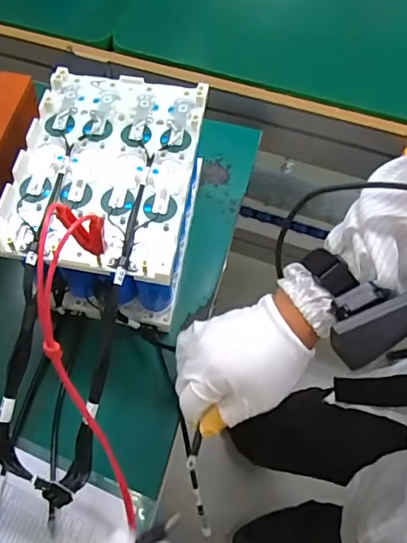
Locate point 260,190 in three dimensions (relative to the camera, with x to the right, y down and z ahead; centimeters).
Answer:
(12.4, -18.1, 109.7)

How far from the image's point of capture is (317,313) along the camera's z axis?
0.396m

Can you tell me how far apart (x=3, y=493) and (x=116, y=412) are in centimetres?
13.6

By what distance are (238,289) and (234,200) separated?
0.790 metres

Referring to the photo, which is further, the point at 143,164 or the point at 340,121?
the point at 340,121

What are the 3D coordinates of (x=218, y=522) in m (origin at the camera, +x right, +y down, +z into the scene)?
(0.031, 0.607, 1.249)

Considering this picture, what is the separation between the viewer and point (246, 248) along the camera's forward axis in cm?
106.7

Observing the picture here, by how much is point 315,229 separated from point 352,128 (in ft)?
1.250

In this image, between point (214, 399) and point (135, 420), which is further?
point (135, 420)

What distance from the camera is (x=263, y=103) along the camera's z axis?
0.700 meters

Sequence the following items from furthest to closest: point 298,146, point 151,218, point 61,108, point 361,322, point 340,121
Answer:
point 298,146 > point 340,121 > point 61,108 > point 151,218 > point 361,322

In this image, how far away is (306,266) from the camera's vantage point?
1.359 feet

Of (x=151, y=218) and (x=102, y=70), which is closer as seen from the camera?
(x=151, y=218)

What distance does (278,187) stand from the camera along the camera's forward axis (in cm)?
112.9

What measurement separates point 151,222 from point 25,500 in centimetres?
30.7

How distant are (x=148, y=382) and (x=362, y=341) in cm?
25.1

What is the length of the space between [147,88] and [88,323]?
0.281m

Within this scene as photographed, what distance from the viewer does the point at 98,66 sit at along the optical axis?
71.4cm

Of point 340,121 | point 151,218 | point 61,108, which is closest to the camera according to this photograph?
point 151,218

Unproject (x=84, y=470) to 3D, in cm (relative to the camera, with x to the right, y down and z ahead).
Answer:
(-11.1, 18.4, 45.6)

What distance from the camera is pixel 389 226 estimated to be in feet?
1.265

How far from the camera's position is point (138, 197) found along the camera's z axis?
18.45 inches

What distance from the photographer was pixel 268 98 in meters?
0.691
